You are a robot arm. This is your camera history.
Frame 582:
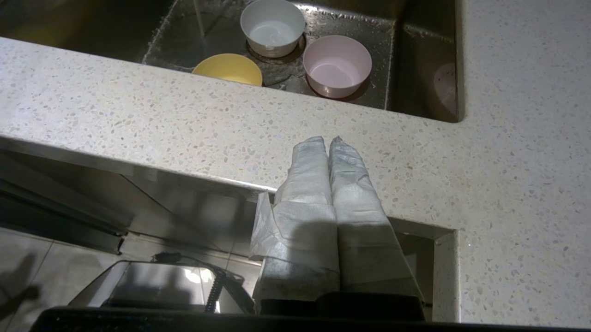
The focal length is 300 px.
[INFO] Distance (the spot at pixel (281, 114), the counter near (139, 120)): 12.5 centimeters
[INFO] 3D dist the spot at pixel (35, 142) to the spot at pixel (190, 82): 13.8 centimeters
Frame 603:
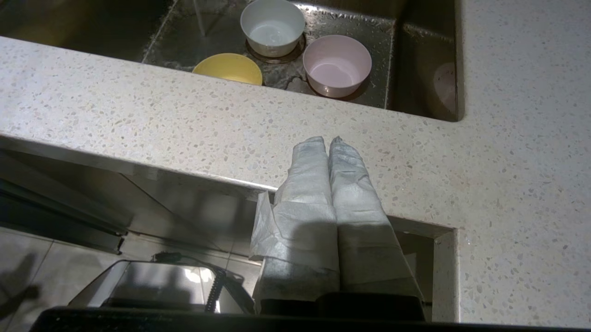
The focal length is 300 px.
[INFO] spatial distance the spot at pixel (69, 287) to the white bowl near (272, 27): 103.3 centimeters
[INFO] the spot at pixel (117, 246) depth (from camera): 99.8 centimeters
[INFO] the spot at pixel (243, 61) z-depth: 51.9 centimeters
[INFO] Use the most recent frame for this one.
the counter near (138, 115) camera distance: 26.3 centimeters
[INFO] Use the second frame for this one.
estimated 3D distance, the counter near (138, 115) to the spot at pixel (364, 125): 20.0 centimeters
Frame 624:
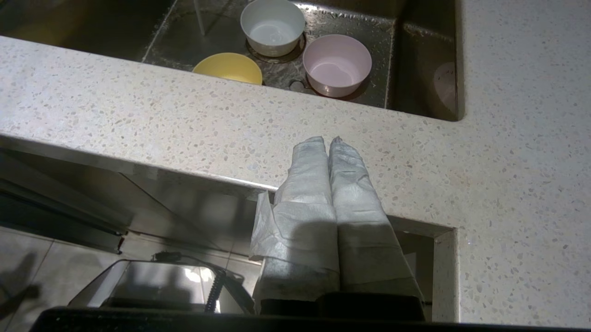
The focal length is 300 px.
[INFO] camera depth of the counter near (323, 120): 26.7 centimeters
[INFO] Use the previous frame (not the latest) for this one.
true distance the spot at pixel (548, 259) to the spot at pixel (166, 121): 32.7 centimeters
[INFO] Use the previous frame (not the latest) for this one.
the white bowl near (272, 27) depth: 61.4 centimeters
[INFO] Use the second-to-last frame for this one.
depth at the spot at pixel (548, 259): 22.3 centimeters
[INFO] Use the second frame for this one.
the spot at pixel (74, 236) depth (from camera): 81.4 centimeters
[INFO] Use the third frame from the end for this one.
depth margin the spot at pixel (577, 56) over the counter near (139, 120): 4.7 centimeters
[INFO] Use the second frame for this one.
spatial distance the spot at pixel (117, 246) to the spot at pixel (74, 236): 19.9 centimeters
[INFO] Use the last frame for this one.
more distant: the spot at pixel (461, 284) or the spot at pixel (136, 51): the spot at pixel (136, 51)
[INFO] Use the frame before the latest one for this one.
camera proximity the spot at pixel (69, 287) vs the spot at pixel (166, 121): the spot at pixel (166, 121)
